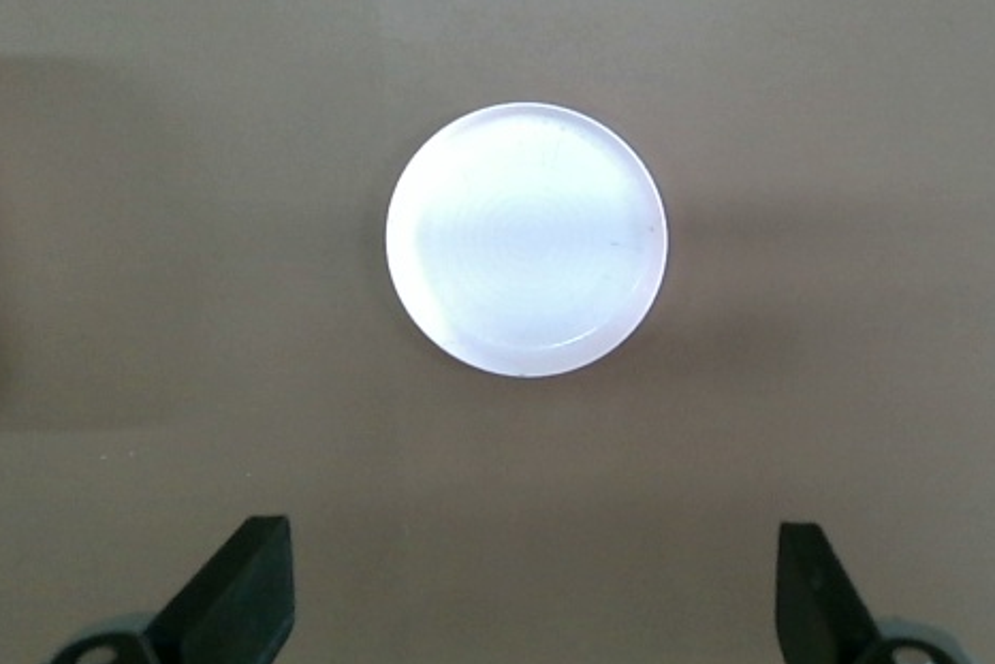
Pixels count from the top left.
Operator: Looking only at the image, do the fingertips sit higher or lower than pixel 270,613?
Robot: higher
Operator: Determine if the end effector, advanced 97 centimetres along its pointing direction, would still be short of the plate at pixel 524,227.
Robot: nope
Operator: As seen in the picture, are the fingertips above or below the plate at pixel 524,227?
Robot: below
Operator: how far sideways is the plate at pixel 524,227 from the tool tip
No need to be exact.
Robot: left: 0.04 metres
